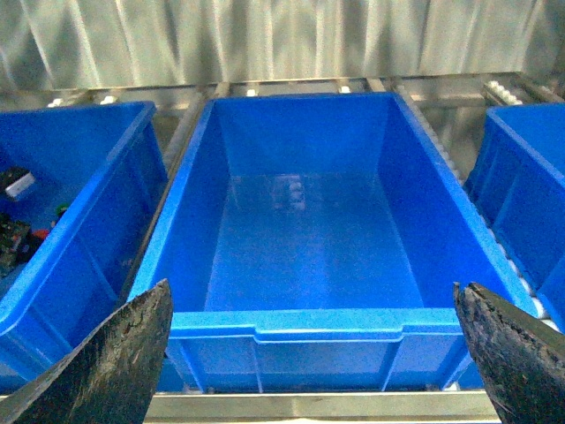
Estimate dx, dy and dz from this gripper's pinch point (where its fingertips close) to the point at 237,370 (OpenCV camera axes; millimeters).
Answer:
(-56, 143, 275)

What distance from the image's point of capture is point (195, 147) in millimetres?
532

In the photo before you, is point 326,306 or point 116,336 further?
point 326,306

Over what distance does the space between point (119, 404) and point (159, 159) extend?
686 millimetres

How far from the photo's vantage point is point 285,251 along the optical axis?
0.600 m

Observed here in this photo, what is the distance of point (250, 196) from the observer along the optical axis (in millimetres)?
725

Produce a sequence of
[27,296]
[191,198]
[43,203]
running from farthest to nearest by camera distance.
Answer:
[43,203]
[191,198]
[27,296]

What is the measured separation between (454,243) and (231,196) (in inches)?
17.61

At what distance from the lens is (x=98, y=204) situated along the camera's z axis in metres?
0.465

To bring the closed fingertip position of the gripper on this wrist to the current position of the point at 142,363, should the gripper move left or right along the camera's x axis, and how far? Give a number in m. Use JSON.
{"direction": "left", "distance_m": 0.042}

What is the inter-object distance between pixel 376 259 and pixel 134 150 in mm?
444

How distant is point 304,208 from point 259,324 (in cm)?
40.6

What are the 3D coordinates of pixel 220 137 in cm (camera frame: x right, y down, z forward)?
(-12.5, -15.7, 69.9)

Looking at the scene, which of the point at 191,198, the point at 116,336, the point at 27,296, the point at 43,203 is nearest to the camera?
the point at 116,336

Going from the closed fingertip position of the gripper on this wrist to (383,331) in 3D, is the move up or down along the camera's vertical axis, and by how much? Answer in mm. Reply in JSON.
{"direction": "down", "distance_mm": 75}

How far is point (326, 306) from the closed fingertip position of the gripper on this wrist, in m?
0.425

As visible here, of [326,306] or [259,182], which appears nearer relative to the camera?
[326,306]

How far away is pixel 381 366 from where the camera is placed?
0.368 metres

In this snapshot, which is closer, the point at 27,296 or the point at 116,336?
the point at 116,336

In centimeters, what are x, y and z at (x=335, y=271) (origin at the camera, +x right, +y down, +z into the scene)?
(8.4, 8.8, 56.0)

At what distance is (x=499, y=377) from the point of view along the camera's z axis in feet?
0.272

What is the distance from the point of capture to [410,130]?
0.574m

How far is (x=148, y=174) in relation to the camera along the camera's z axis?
654 millimetres

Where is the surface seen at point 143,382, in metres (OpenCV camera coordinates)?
(-0.034, 0.041, 0.085)

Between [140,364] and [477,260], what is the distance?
1.180ft

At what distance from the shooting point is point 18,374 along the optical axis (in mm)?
369

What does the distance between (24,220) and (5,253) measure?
14.9 cm
